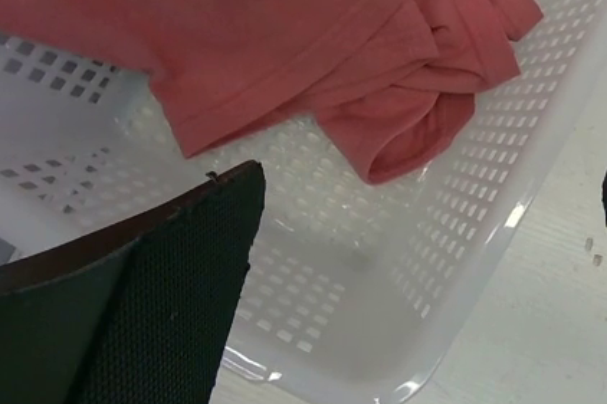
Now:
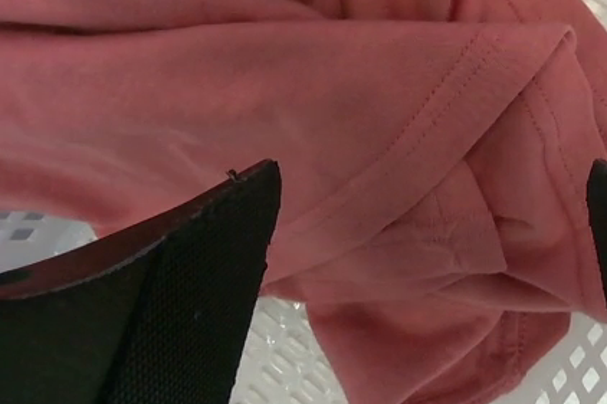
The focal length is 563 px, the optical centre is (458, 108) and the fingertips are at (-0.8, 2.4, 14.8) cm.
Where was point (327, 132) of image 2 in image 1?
out of view
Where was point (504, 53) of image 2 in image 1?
out of view
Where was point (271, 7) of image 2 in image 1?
out of view
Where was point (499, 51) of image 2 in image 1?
out of view
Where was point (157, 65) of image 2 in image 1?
out of view
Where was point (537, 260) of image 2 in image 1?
[455, 56]
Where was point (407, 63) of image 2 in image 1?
out of view
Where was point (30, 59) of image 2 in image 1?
out of view
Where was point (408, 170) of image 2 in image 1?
out of view
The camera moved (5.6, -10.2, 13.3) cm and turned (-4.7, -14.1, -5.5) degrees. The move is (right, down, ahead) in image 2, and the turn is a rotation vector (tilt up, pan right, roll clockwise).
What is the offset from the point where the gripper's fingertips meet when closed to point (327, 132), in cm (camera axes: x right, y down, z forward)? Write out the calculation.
Same point in image 1: out of view, so can't triangulate
Depth by eye ≈ 15.9 cm
Right of the camera = (x - centre x) · depth / focal length = (327 - 458) · 15.9 / 563 = -3.7 cm
Down from the camera = (y - centre y) · depth / focal length = (132 - 108) · 15.9 / 563 = 0.7 cm
From the fingertips = (right, down, depth) - fingertips = (-3.7, 0.7, 15.9) - (-0.8, 2.4, 14.8) = (-2.9, -1.7, 1.1) cm
Between the fingers? no
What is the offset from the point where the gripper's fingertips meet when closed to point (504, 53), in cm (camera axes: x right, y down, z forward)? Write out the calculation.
Same point in image 1: out of view, so can't triangulate
Depth by eye ≈ 15.6 cm
Right of the camera = (x - centre x) · depth / focal length = (504 - 458) · 15.6 / 563 = 1.3 cm
Down from the camera = (y - centre y) · depth / focal length = (53 - 108) · 15.6 / 563 = -1.5 cm
From the fingertips = (right, down, depth) - fingertips = (1.3, -1.5, 15.6) - (-0.8, 2.4, 14.8) = (2.1, -3.9, 0.8) cm
Between the fingers? no
